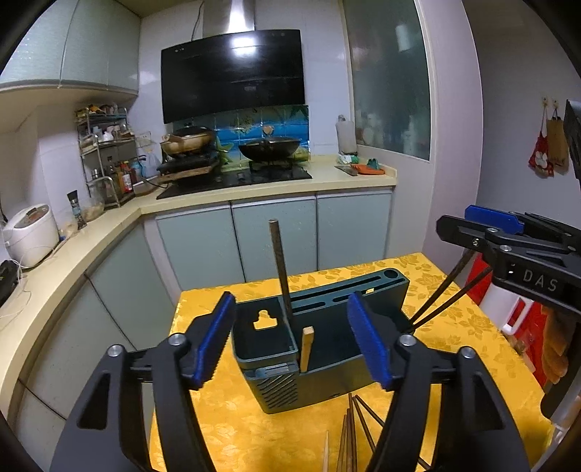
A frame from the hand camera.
[request] what depth is point <301, 185> at
Reply in plain English.
[reply] I'd estimate 0.911m.
[request] what depth is point <182, 70> at
Reply in plain English.
[reply] I'd estimate 0.898m.
[request] what depth is point <379, 125> at
Reply in plain English.
[reply] I'd estimate 1.006m.
[request] what depth is point <281, 86> at
Reply in plain English.
[reply] I'd estimate 1.057m.
[request] what depth is point <381, 154> at
Reply in plain English.
[reply] I'd estimate 1.037m.
